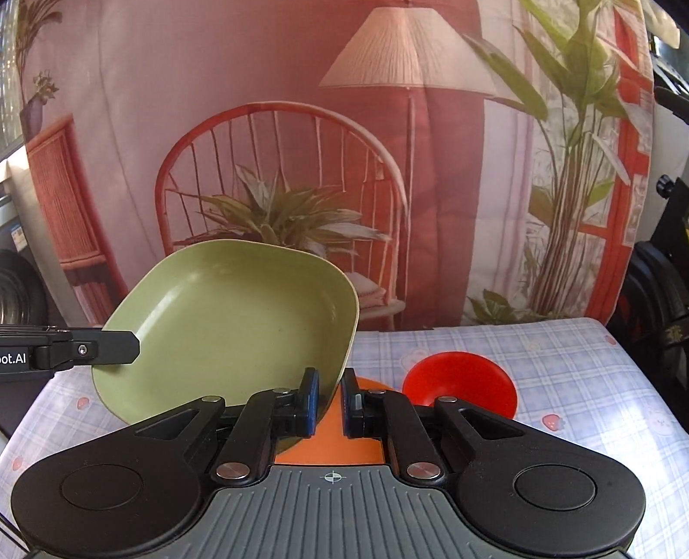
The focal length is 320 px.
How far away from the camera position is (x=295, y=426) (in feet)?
0.289

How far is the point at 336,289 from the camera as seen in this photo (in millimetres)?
178

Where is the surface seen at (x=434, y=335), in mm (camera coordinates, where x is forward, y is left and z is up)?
(450, -130, -79)

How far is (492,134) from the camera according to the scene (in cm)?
40.8

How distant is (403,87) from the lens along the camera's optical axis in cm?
37.9

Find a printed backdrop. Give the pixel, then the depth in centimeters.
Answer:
(301,149), 43.0 centimeters

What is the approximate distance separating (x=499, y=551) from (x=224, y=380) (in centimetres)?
15.1

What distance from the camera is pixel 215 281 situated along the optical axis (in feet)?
0.646

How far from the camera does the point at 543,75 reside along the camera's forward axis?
347 mm

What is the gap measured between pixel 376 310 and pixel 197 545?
55.6cm

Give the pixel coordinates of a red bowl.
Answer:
[461, 387]

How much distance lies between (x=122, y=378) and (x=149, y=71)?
0.467 meters

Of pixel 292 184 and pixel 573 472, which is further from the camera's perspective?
pixel 292 184

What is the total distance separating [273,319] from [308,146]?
325 mm

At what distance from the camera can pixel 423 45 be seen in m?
0.344

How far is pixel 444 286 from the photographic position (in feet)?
1.835

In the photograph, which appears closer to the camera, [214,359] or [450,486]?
[450,486]

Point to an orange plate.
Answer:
[340, 439]

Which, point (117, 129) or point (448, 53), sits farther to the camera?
point (117, 129)

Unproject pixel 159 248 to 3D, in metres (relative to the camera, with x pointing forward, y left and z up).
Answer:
(0.516, 0.333, 0.061)

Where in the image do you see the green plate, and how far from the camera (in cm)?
(232, 318), 18.1 cm
